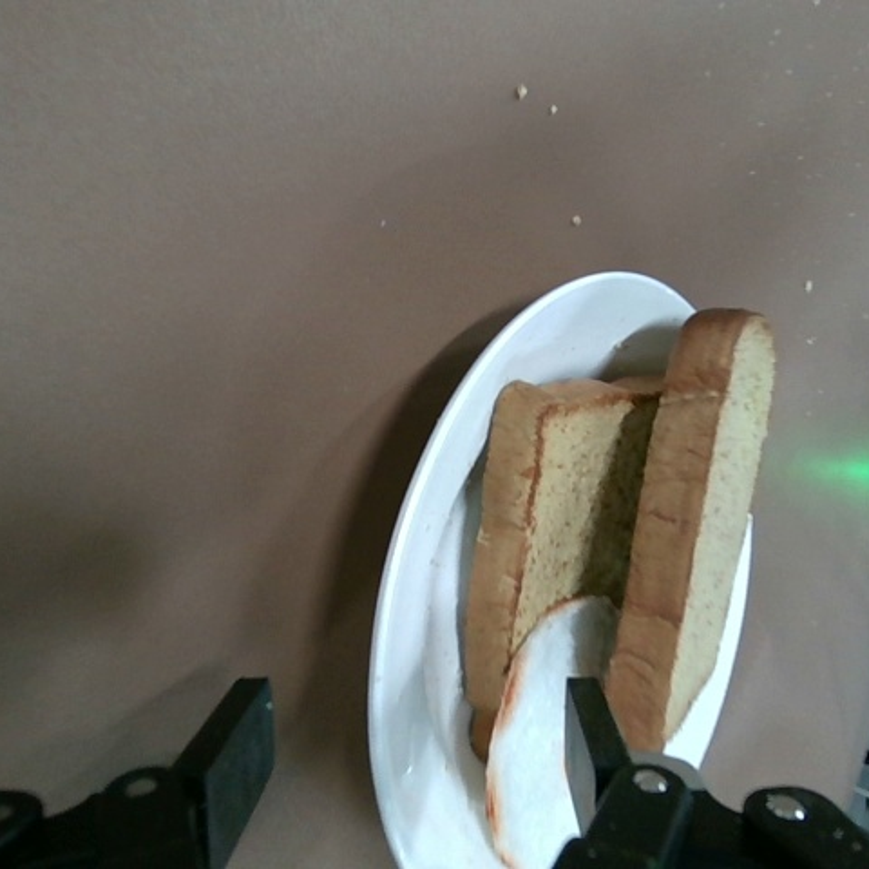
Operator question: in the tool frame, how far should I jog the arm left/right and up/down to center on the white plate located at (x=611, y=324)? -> 6.0 centimetres right and 9.5 centimetres up
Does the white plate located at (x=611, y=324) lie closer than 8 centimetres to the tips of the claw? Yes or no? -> no
